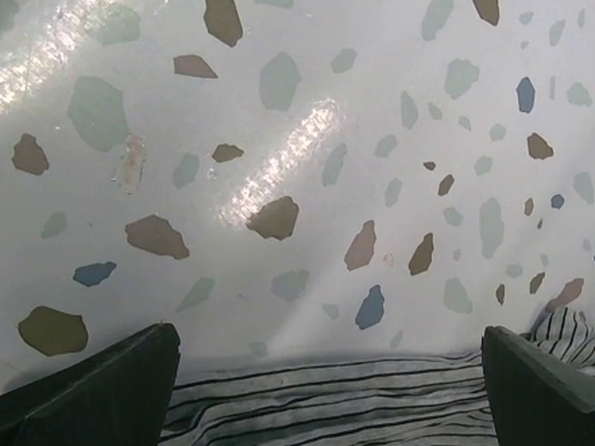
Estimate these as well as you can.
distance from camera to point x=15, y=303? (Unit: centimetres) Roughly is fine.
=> It's about 16 centimetres away.
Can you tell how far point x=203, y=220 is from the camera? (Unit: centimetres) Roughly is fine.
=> I'd estimate 18 centimetres.
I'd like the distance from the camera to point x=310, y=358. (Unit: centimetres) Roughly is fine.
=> Approximately 20 centimetres.
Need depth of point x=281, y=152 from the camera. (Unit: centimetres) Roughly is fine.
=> The camera is 19 centimetres from point x=281, y=152.
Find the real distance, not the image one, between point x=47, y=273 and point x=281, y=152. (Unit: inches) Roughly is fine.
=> Looks like 3 inches.
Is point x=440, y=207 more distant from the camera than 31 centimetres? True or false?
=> false
